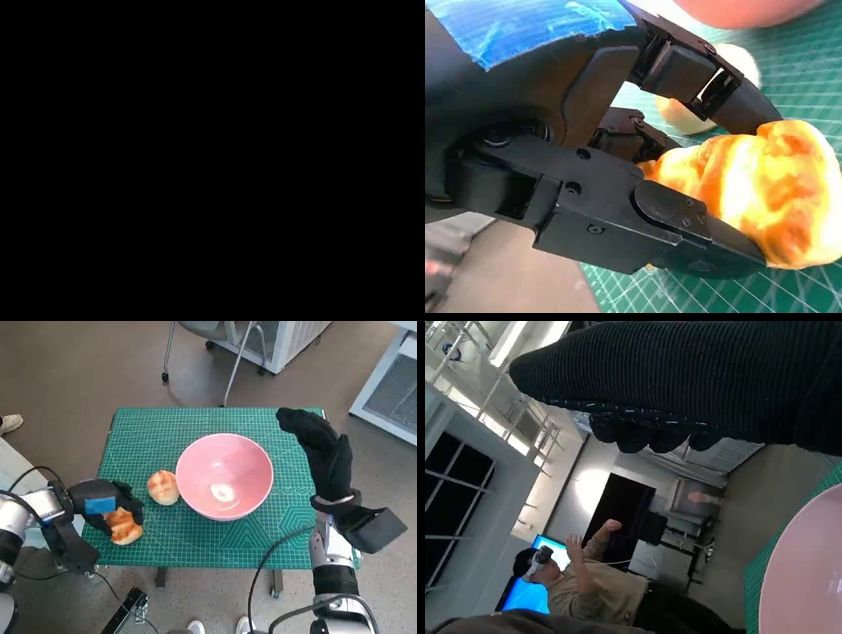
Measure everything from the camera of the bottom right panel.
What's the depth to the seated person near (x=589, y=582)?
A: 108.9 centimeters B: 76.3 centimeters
A

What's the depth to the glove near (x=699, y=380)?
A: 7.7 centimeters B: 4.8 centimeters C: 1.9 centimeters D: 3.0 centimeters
A

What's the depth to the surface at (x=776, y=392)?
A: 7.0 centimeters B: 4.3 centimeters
A

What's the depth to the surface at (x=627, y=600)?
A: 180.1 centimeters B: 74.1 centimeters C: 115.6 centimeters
C

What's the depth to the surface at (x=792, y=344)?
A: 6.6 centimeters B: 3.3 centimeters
A

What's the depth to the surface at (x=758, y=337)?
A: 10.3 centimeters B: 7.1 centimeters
B

